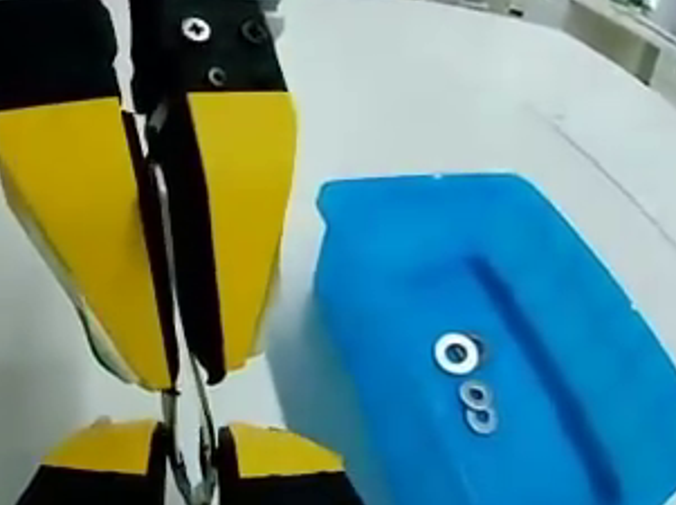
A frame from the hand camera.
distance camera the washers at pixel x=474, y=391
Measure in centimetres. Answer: I'd estimate 19.4 centimetres.
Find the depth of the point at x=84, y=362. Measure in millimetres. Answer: Maybe 160 millimetres.
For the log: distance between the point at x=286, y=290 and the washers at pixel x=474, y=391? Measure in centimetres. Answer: It comes to 9.7 centimetres.
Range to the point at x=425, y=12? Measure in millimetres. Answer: 760 millimetres from the camera.
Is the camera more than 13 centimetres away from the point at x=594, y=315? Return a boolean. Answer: true
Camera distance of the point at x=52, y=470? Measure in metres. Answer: Looks like 0.069 metres.
